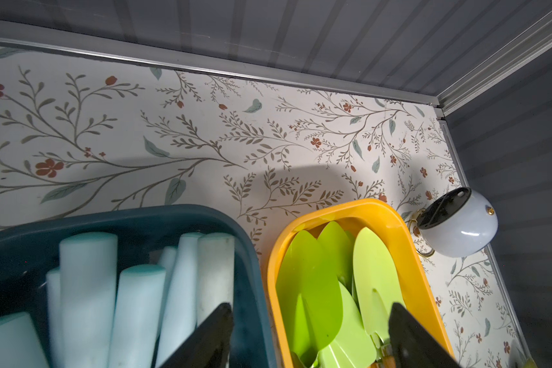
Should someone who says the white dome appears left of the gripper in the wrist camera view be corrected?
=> Yes
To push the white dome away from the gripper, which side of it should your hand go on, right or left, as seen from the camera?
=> Left
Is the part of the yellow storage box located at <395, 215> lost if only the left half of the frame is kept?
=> Yes
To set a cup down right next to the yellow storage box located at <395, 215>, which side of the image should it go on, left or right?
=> Right
